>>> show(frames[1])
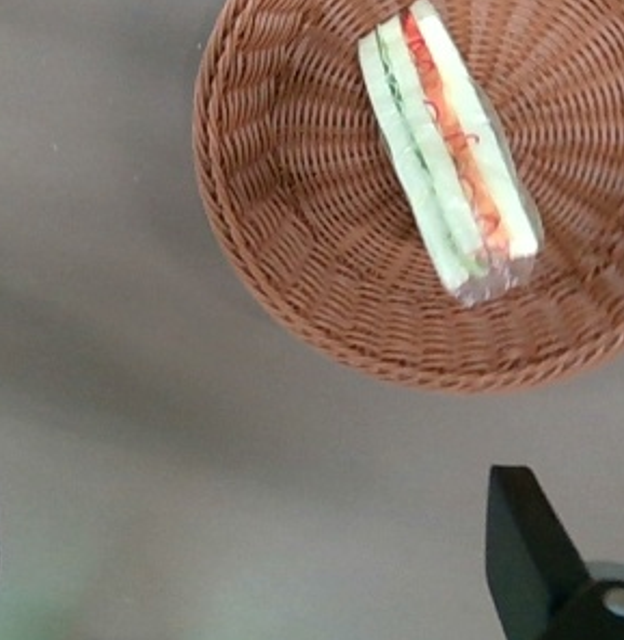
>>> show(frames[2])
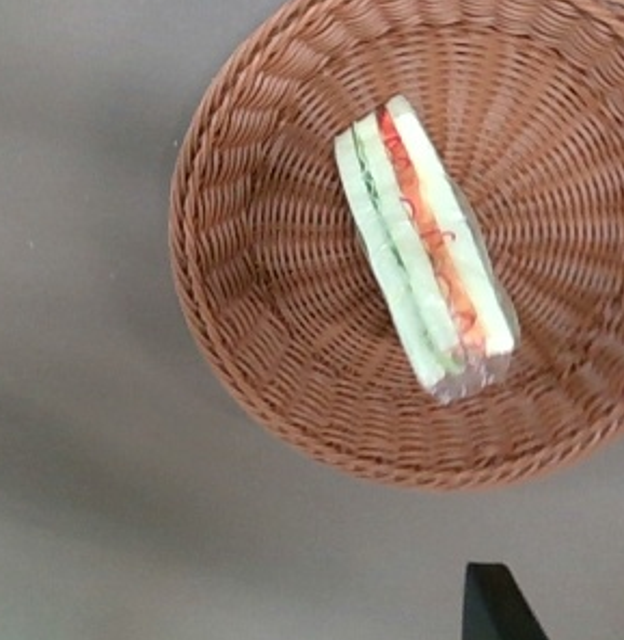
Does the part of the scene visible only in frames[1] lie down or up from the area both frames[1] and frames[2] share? Down
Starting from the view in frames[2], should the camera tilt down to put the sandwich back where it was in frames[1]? Yes
